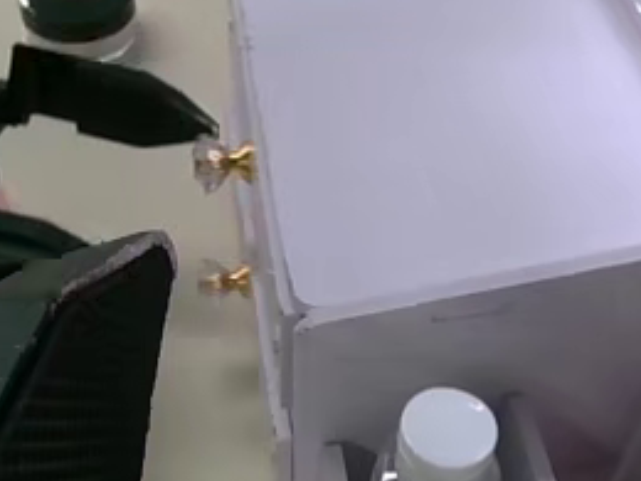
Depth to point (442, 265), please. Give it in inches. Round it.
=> Its depth is about 10 inches.
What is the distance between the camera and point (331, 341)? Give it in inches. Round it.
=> I'd estimate 9 inches.
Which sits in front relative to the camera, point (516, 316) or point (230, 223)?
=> The closer one is point (516, 316).
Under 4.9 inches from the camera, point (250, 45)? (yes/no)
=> no
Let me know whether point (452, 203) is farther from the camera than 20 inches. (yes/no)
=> no
